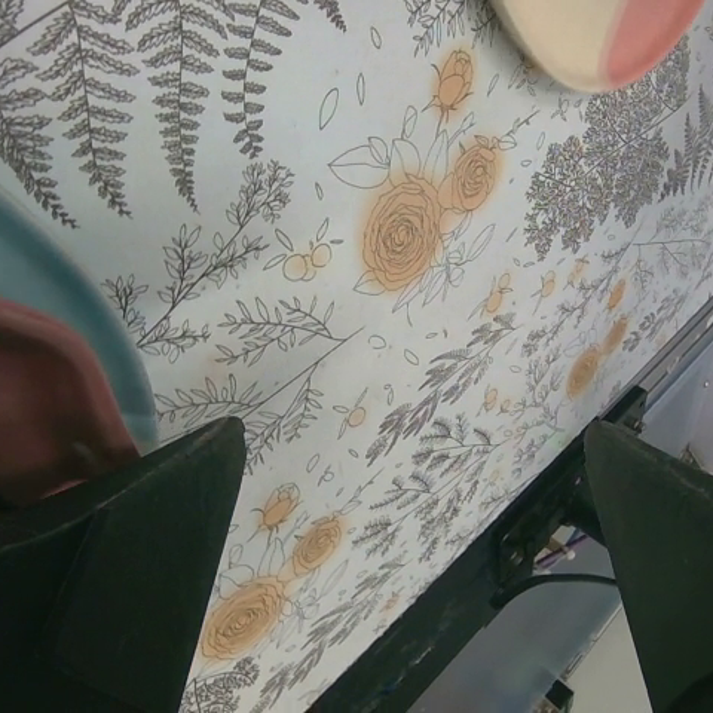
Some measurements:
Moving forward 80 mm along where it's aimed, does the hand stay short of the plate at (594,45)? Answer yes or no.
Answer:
Yes
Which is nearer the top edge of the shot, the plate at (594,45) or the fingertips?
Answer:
The plate at (594,45)
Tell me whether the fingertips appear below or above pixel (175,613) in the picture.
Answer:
Above
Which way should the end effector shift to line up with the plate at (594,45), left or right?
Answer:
right
